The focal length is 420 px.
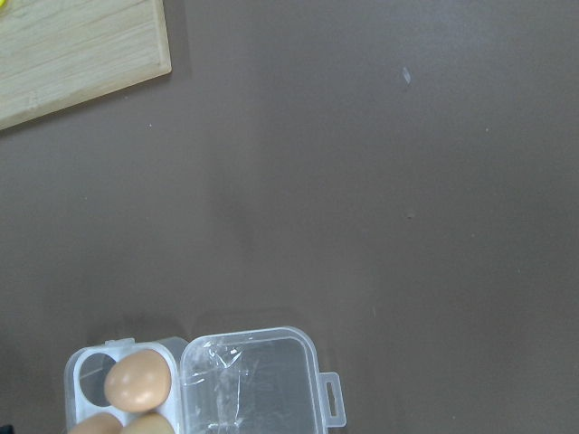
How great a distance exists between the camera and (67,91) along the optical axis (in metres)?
0.388

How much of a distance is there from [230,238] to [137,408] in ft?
0.460

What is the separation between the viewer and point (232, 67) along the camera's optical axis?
1.171ft

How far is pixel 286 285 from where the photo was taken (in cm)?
32.6

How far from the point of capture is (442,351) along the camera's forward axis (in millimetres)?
289

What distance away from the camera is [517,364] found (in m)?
0.274

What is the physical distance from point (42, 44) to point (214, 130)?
0.660ft

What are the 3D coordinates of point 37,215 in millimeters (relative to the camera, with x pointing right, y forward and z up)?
(-246, 407, 0)

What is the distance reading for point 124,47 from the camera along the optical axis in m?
0.372

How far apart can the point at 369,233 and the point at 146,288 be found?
198 millimetres

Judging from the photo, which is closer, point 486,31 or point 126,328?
point 486,31

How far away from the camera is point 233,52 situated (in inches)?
14.08

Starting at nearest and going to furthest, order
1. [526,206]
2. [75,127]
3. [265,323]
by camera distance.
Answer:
[526,206] < [265,323] < [75,127]

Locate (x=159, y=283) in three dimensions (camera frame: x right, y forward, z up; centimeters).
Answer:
(-11.3, 36.0, -5.8)

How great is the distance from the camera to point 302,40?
34.0 centimetres

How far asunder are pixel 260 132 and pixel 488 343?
230 mm

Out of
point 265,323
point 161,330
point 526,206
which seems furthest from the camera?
point 161,330

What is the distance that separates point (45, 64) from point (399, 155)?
0.341m

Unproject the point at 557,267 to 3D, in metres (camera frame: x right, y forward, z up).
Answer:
(0.174, 0.272, -0.033)

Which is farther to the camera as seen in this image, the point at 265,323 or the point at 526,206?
the point at 265,323

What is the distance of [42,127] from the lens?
415mm

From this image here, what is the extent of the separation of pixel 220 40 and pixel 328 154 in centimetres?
14.3

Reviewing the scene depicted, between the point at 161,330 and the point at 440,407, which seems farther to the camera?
the point at 161,330
